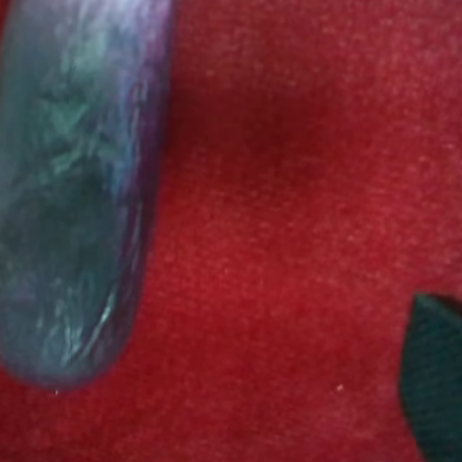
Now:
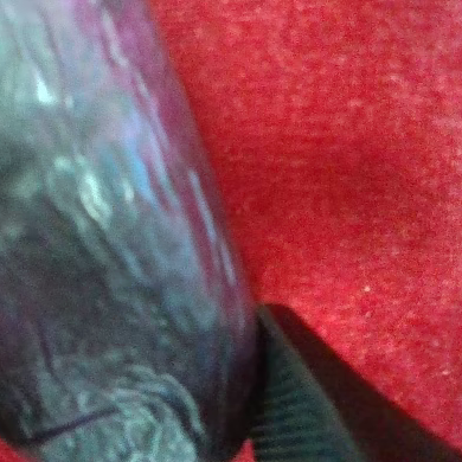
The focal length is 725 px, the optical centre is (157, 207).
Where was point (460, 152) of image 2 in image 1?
out of view
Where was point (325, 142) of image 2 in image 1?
[399, 183]
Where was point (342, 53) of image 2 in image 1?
[419, 127]
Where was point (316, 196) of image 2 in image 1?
[388, 220]
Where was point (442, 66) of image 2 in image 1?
out of view
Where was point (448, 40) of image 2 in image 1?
out of view
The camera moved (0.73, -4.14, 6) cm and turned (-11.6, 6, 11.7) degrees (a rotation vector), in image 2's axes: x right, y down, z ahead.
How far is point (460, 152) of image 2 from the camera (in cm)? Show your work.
In image 1: out of view, so can't triangulate
Estimated depth ≈ 11.9 cm
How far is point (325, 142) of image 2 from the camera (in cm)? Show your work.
In image 1: (399, 183)
Lens distortion: small
Without the rotation = (399, 183) rotated by (11.6, -6, -11.7) degrees = (299, -5)
Parallax in y = -5 - 142 = -147 px
Pixels from centre = -5 - 207 = -212 px
Depth = (focal length * move down - pixels from centre * move ahead) / parallax = (725 * (-4.14) - (-212) * 6) / (-147) = (-3001.5 - (-1272)) / (-147) = -1729.5 / (-147) = 11.8 cm
